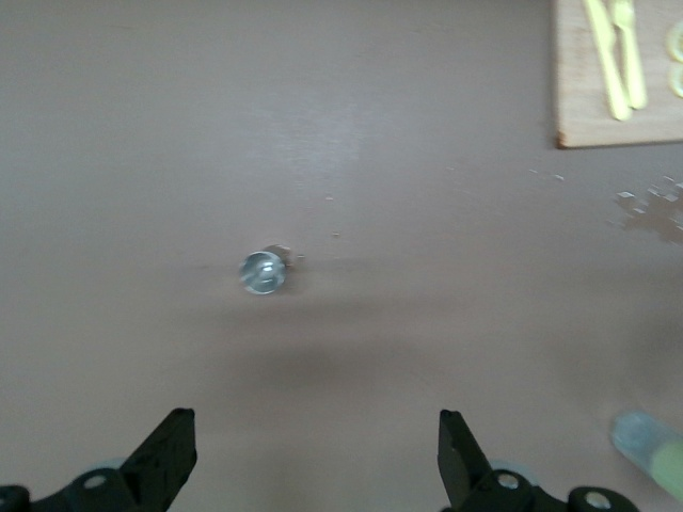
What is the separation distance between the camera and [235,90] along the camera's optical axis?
54.3 cm

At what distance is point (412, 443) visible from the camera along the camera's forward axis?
24.58 inches

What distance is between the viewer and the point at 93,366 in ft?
1.906

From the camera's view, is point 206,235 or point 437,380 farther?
point 437,380

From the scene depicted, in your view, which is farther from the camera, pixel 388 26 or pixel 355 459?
pixel 355 459

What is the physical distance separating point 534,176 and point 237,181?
41.2 cm

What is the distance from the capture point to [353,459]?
2.041 feet

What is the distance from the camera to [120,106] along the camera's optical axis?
0.538 m

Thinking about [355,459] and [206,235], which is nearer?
[206,235]

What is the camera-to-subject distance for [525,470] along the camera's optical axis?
0.639 m

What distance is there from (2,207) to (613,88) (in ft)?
2.718

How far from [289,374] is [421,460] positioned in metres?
0.243

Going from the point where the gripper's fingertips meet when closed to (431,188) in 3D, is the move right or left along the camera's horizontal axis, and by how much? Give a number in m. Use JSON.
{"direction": "right", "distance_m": 0.130}

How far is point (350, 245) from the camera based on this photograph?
579 millimetres

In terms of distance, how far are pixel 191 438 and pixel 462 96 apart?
54.2cm

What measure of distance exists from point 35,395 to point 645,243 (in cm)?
90.4

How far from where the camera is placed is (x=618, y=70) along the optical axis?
21.37 inches

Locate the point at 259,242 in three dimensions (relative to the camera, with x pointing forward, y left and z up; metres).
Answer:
(0.572, 0.118, 0.025)

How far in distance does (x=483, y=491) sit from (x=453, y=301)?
0.510 metres

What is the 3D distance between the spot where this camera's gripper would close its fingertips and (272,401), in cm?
47.2

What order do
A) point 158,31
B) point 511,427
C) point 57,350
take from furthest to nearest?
point 511,427 → point 57,350 → point 158,31

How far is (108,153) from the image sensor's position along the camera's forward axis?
545mm

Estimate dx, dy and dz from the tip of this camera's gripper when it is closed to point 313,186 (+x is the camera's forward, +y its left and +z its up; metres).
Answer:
(0.401, 0.033, 0.164)

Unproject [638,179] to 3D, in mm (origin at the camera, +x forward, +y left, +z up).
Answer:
(586, -420, 116)

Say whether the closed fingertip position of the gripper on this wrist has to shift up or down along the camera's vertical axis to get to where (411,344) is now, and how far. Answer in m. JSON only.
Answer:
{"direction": "down", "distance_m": 0.060}

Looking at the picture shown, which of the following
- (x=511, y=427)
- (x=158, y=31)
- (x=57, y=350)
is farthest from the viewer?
(x=511, y=427)

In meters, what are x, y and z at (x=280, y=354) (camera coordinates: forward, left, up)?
(0.595, 0.093, -0.135)
